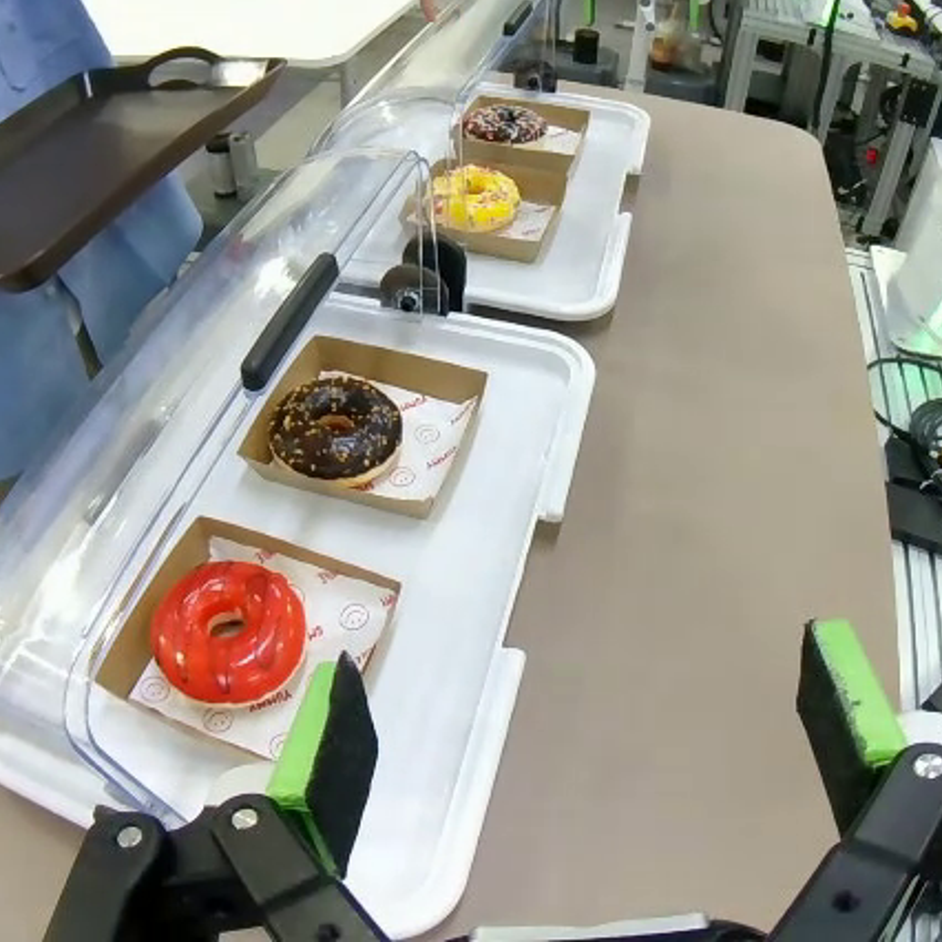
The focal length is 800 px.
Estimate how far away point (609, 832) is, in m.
0.408
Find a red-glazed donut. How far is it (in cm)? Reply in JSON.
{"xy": [231, 626], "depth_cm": 44.8}
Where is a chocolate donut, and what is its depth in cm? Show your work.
Pixel: (332, 432)
Edges: (276, 413), (398, 443)
Size in the image = √((398 - 276)² + (443 - 413)²) = 126 px
Real size ≈ 9.4 cm
Depth = focal length · real size / size in the image = 800 · 9.4 / 126 = 59.7 cm
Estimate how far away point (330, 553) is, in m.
0.502
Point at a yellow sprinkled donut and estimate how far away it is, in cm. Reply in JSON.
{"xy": [476, 200], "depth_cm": 79.4}
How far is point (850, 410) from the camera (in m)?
0.735
